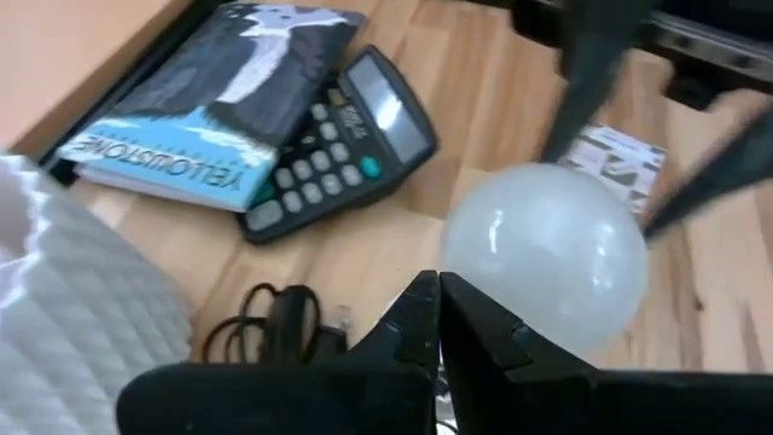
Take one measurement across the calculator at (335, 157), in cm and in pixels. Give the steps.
True size ≈ 14.7 cm
Edges: (247, 240), (410, 89)
Size in the image = √((410 - 247)² + (240 - 89)²) = 222 px
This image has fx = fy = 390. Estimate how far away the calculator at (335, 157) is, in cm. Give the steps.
Depth = focal length · true size / size in the image = 390 · 14.7 / 222 = 25.8 cm
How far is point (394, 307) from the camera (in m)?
0.080
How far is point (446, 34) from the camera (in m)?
0.379
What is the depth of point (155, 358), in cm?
18.5
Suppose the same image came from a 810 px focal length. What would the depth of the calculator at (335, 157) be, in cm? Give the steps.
Depth = focal length · true size / size in the image = 810 · 14.7 / 222 = 53.6 cm
